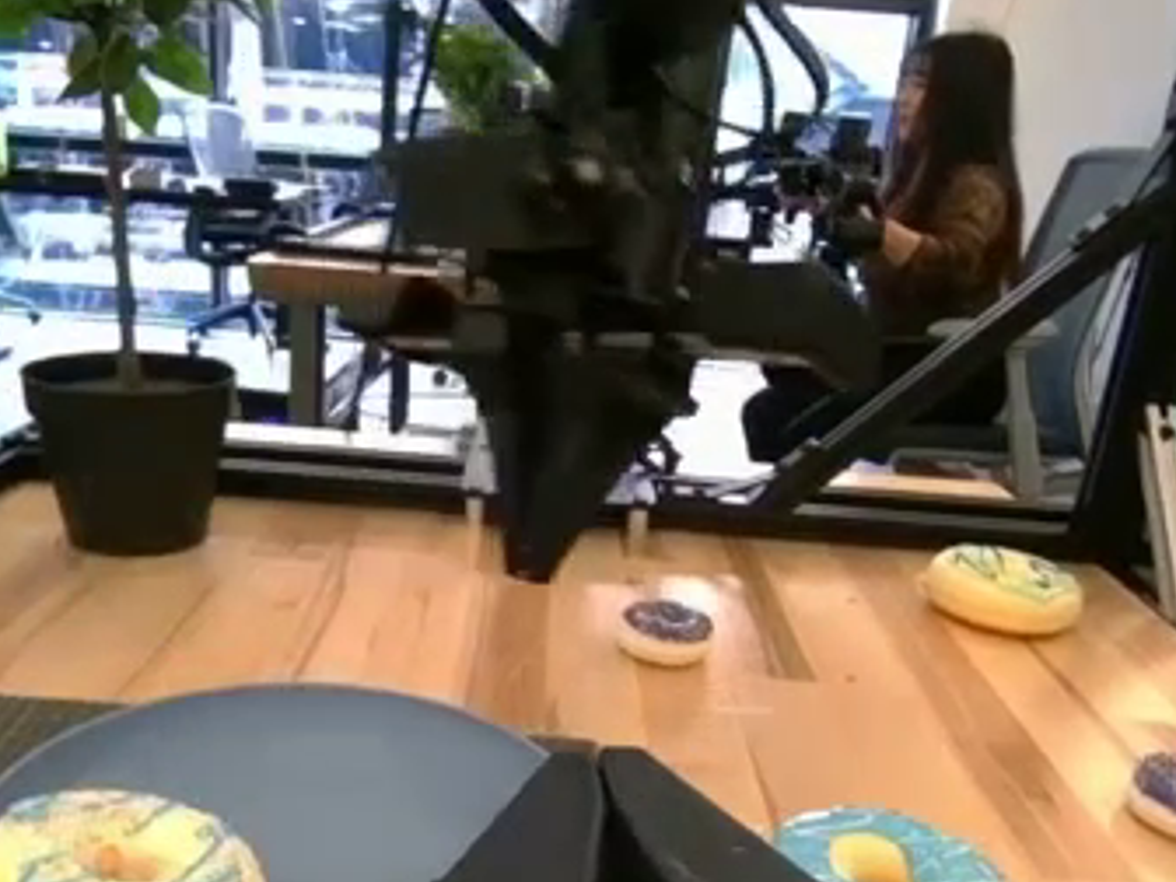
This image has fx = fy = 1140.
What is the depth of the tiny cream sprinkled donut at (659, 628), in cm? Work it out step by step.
Real size ≈ 4.7 cm
Edge pixels: (621, 633), (712, 633)
Size in pixels = 712 - 621 = 91 px
Distance = focal length × real size / size in pixels = 1140 × 4.7 / 91 = 58.9 cm
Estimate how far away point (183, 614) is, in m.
0.577
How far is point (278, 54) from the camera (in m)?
3.707
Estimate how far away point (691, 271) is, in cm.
34.2
